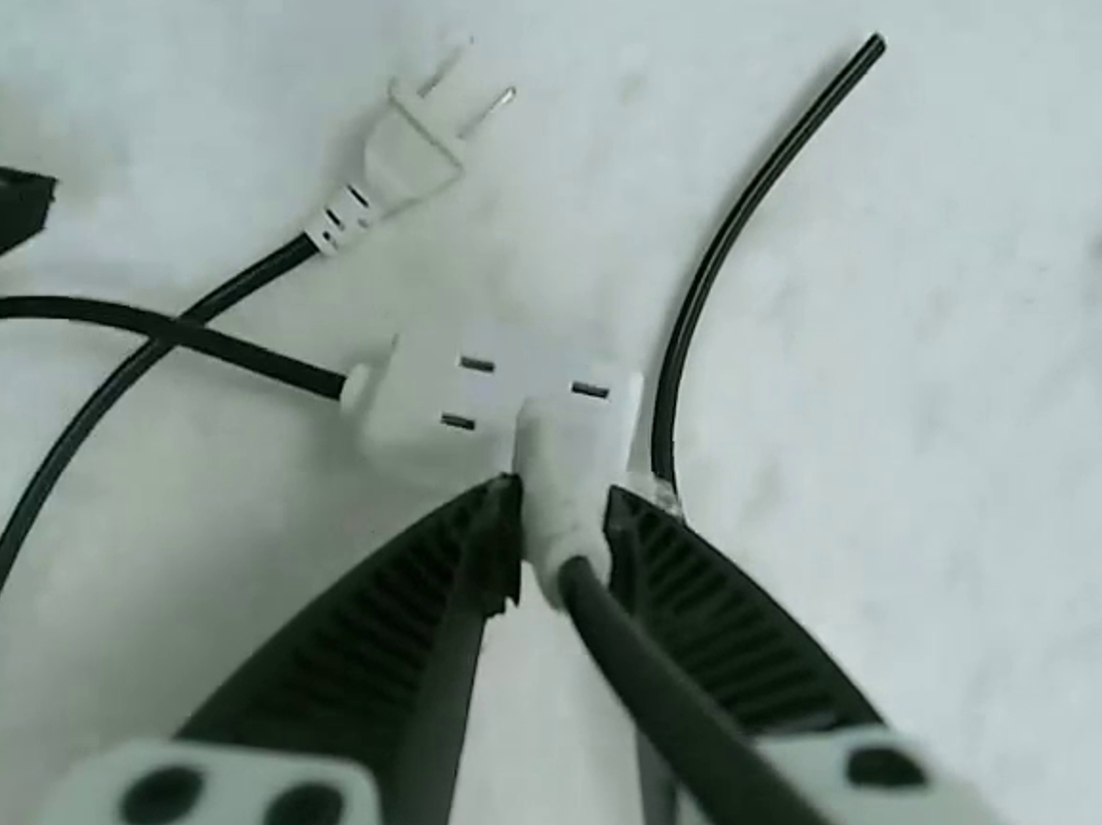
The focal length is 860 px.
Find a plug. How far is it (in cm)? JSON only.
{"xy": [421, 136], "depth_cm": 18.3}
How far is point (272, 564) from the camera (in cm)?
16.8
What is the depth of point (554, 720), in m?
0.163
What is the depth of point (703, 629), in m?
0.099
